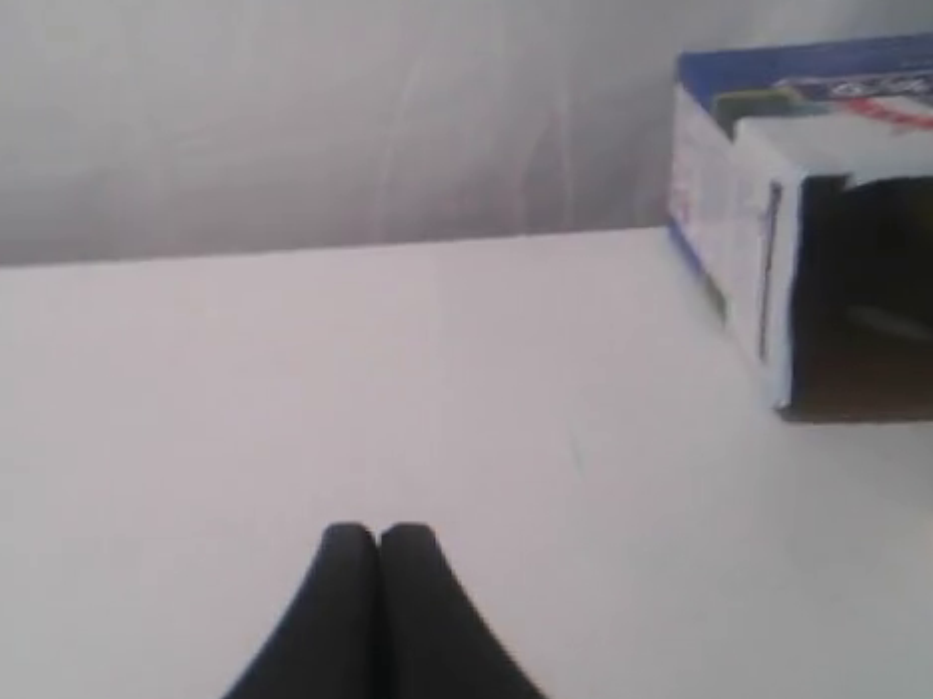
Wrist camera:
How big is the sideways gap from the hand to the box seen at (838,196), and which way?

right by 22.0 centimeters

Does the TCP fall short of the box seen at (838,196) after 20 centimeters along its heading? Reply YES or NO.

YES

